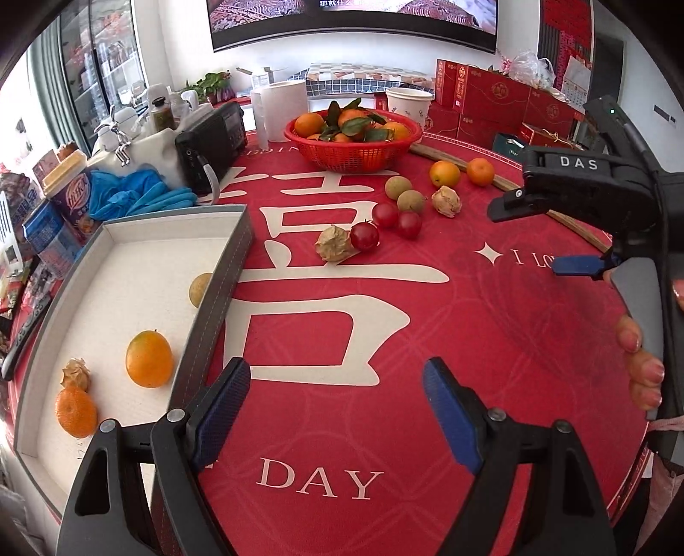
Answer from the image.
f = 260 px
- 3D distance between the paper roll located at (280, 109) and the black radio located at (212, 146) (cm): 13
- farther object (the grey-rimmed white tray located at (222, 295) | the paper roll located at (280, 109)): paper roll
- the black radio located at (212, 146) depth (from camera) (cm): 25
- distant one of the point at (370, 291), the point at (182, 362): point at (370, 291)
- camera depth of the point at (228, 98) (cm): 132
